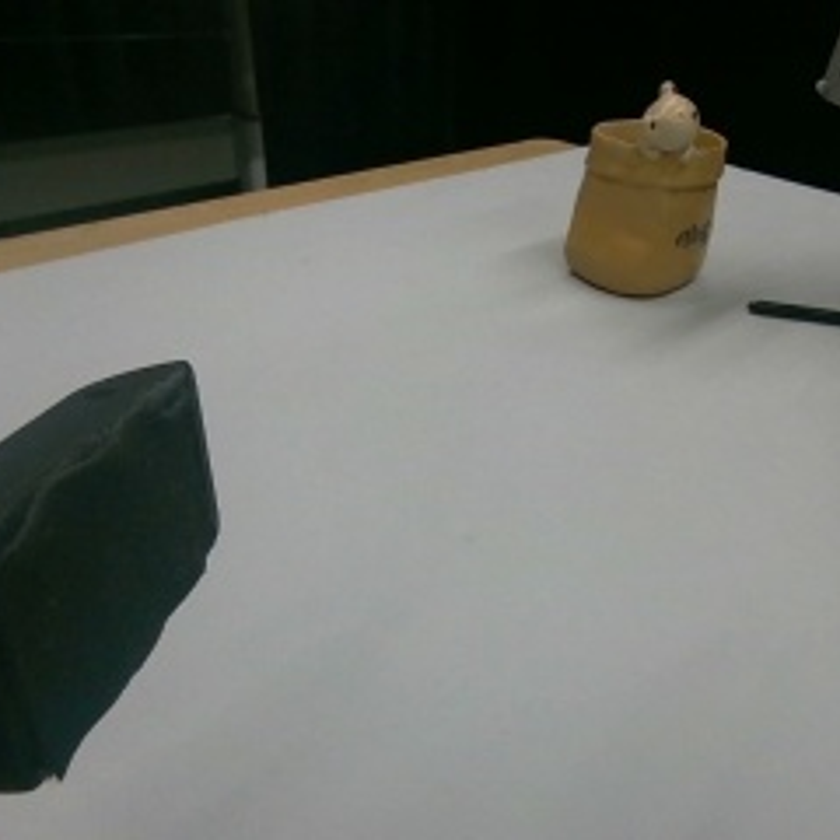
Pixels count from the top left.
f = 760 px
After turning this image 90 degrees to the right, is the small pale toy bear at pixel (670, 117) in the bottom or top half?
bottom

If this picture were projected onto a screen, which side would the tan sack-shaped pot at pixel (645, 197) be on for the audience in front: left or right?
right

